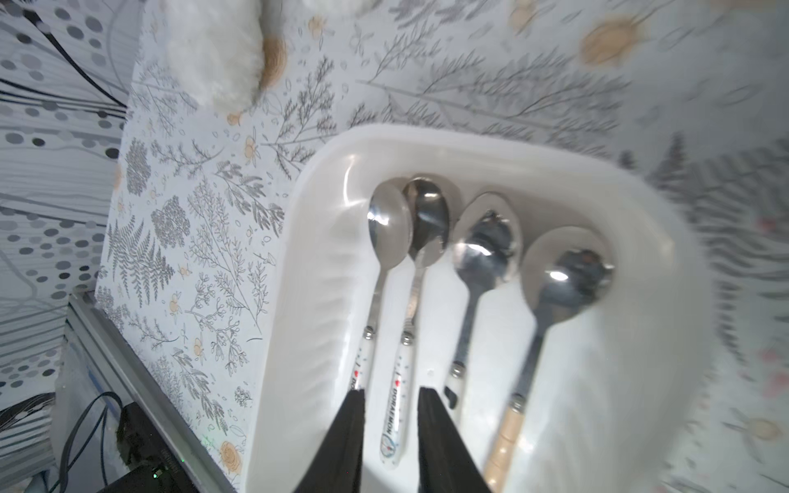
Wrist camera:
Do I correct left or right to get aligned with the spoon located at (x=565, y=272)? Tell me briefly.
Right, I think.
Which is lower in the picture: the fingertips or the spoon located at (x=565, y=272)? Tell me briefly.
The fingertips are lower in the picture.
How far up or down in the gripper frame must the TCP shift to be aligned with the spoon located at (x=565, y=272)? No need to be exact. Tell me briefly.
Nudge it 0.02m up.
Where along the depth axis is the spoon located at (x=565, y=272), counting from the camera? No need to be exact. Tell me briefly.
Depth: 0.13m.
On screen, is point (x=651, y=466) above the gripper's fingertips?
No.
